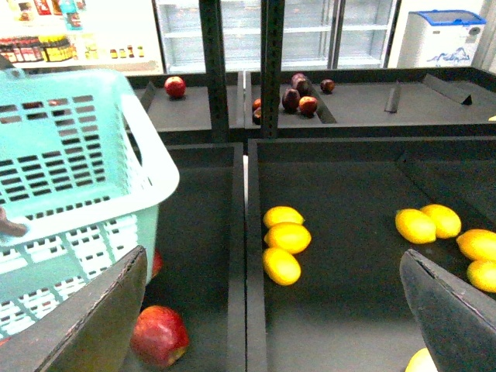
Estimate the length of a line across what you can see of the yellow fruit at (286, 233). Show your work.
Real span ≈ 6.1 cm
Edges: (286, 221), (288, 251)
Span in pixels = √((288 - 286)² + (251 - 221)²) = 30 px
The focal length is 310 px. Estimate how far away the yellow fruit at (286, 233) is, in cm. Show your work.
Depth = focal length × real span / span in pixels = 310 × 6.1 / 30 = 63.0 cm
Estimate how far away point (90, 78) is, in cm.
43.0
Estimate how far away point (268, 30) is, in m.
0.760
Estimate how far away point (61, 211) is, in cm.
52.0
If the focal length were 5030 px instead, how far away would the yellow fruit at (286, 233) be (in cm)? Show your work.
Depth = focal length × real span / span in pixels = 5030 × 6.1 / 30 = 1022.8 cm
